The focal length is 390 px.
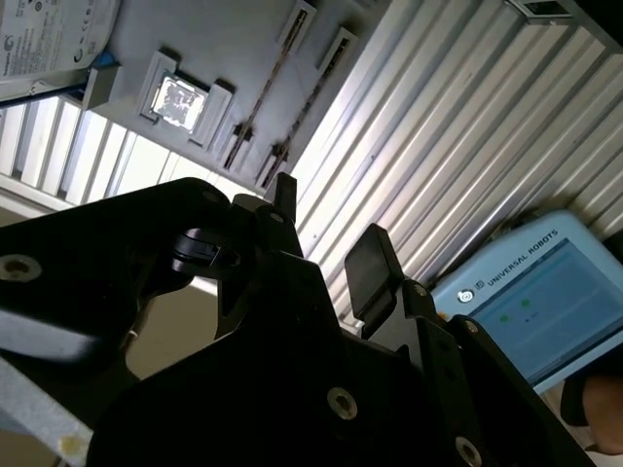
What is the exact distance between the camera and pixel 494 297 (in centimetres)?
39.8

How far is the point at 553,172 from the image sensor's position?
367mm

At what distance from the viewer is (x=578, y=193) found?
14.96 inches

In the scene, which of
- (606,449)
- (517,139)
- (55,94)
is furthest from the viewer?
(606,449)

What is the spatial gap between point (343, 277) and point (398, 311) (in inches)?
12.28

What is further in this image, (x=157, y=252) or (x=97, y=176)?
(x=97, y=176)

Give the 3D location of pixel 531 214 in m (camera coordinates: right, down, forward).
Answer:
(0.222, -0.018, 0.384)

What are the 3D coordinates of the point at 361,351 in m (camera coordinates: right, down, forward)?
(0.011, 0.027, 0.086)

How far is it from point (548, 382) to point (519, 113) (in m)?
0.335

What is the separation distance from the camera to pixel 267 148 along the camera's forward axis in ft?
1.109

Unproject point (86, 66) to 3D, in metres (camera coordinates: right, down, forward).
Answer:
(-0.162, -0.120, 0.276)

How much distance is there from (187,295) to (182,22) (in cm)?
26.7

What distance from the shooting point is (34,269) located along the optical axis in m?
0.064

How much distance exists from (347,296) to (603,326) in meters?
0.287

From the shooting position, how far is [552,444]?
79 millimetres

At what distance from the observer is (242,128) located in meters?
0.320

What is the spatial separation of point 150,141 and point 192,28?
0.102 metres

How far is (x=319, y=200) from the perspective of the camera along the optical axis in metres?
0.374

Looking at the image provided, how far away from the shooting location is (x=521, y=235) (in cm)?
36.0

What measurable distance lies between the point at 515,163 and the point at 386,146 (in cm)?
12.6

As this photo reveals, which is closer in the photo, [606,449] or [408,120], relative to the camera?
[408,120]

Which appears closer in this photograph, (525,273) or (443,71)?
(443,71)

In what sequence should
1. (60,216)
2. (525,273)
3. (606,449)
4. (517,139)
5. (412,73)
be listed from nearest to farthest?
(60,216), (412,73), (517,139), (525,273), (606,449)
